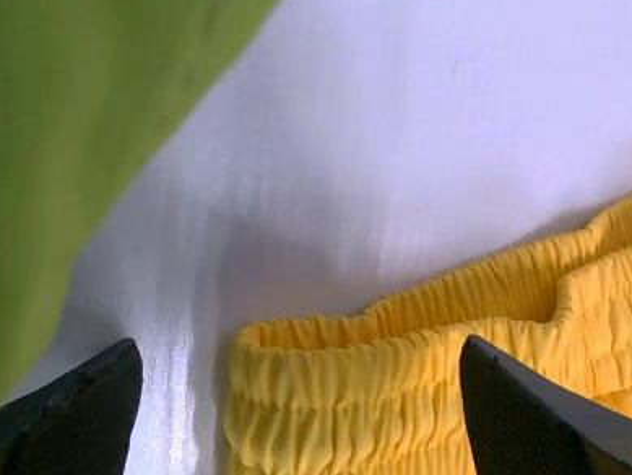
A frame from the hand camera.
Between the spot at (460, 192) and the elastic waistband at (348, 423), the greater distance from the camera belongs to the spot at (460, 192).
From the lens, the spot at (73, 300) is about 14.1 centimeters away.
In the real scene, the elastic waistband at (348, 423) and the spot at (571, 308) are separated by 8.0 centimeters, point to point.
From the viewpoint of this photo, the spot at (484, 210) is 20.0 centimeters away.
